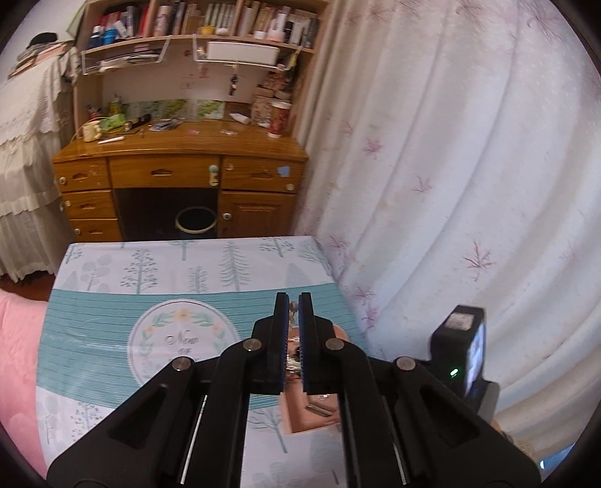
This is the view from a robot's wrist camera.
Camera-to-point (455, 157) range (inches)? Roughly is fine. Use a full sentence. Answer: Point (455, 157) has a depth from the camera of 13 inches.
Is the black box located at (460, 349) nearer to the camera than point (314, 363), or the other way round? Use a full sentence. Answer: The nearer to the camera, of point (314, 363) and the black box located at (460, 349), is point (314, 363).
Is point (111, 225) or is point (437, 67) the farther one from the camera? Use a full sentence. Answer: For point (111, 225) versus point (437, 67), the deeper object is point (111, 225).
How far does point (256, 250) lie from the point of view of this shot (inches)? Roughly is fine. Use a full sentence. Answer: Point (256, 250) lies at roughly 22 inches from the camera.
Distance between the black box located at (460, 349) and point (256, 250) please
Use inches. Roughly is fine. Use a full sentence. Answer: The segment joining the black box located at (460, 349) and point (256, 250) has a length of 19 inches.
